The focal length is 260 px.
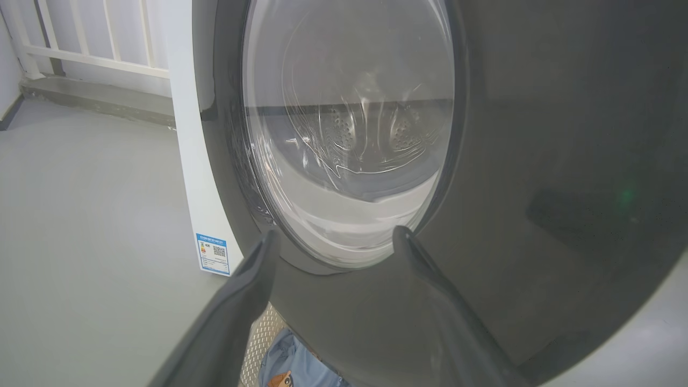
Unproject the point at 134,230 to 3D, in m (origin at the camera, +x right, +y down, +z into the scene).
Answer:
(-0.580, 0.063, 0.720)

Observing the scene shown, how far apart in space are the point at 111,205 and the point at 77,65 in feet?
4.064

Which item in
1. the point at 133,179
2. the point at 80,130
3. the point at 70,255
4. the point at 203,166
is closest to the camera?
the point at 203,166

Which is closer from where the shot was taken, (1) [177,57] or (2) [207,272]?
(1) [177,57]

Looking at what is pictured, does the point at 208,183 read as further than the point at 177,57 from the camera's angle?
Yes

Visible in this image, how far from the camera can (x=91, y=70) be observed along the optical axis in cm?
137.5

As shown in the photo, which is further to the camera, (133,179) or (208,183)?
(133,179)

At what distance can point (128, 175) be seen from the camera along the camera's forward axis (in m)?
0.931

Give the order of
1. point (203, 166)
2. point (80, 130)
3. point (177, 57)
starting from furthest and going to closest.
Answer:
point (80, 130), point (203, 166), point (177, 57)

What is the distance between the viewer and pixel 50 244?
62.4 centimetres

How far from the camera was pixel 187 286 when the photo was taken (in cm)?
60.9

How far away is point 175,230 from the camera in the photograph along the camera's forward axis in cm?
75.0

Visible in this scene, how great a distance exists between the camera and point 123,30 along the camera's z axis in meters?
1.171

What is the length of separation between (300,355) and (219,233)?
289 millimetres

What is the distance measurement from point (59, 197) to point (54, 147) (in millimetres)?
402

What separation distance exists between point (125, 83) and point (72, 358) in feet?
4.985

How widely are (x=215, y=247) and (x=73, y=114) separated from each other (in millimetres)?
1377

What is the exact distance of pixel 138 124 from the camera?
1.298 m

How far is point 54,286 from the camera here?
540mm

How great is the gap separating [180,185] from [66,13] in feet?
3.706

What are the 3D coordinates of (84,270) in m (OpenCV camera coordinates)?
(-0.598, 0.145, 0.588)

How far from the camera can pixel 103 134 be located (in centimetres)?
114.5

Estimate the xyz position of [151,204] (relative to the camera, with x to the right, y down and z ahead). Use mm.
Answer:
(-605, -10, 822)
